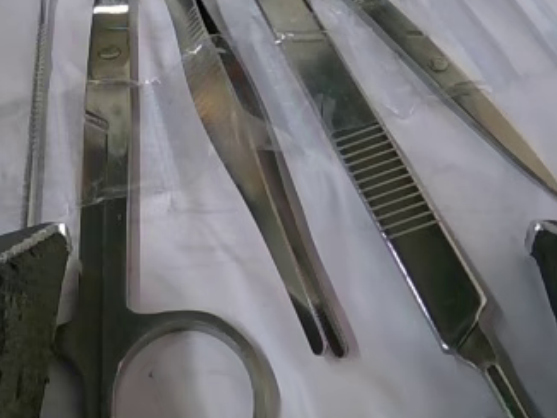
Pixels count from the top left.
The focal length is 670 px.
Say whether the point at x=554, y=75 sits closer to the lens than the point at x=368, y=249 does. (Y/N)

N

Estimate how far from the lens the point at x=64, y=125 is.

12.3 cm

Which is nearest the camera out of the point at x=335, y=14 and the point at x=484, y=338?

the point at x=484, y=338

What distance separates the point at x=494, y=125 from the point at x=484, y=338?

4.2 cm

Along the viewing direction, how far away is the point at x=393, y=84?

12.8 cm

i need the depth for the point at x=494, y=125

12.0 cm

